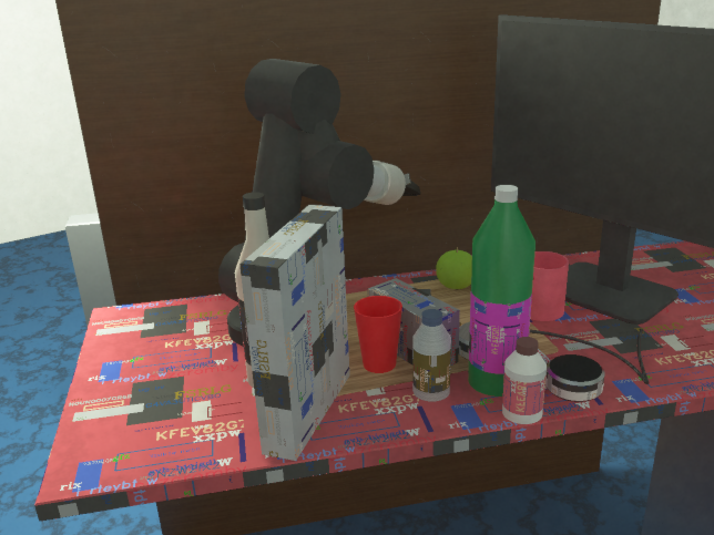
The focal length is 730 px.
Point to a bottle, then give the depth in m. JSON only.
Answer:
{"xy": [431, 358], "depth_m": 1.042}

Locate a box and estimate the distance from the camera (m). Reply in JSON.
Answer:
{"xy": [297, 327], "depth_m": 0.919}

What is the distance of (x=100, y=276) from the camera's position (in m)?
2.37

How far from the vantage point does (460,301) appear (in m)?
1.36

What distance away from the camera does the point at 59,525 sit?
212.2 cm

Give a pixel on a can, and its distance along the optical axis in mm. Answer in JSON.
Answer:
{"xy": [574, 378], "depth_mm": 1051}

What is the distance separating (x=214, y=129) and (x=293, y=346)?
0.82m

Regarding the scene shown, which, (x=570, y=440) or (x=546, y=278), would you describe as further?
(x=570, y=440)

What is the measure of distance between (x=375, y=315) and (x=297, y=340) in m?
0.27

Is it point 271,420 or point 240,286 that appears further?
point 240,286

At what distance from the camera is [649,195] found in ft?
4.08

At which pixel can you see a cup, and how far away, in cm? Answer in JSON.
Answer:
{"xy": [378, 331], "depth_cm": 110.6}

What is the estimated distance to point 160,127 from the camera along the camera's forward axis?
5.141ft

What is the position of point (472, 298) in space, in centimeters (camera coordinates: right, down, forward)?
(16.8, 4.5, 104.6)

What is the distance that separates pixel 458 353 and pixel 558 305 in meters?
0.23

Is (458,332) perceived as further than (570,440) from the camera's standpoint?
No

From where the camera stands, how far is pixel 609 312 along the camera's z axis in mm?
1283

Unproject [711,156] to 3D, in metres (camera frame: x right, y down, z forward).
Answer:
(0.568, -0.178, 1.147)

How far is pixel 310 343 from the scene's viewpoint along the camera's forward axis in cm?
96.9

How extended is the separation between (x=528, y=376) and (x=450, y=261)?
0.43m

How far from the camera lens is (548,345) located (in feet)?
3.95
